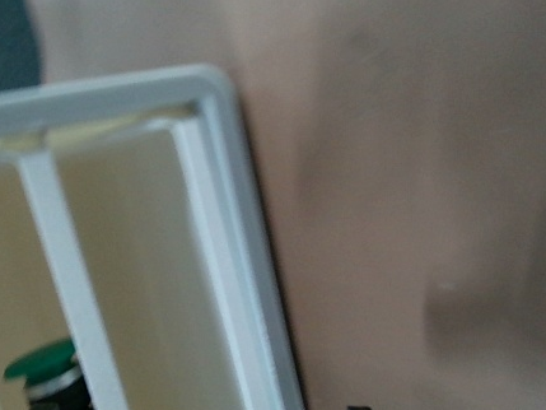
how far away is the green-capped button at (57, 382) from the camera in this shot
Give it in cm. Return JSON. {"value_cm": 20.7}
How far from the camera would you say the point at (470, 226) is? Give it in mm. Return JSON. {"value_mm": 140}
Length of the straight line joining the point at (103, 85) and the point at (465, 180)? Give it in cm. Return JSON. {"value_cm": 13.2}
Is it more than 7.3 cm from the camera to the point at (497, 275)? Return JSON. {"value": true}
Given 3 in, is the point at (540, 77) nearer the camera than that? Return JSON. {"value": false}
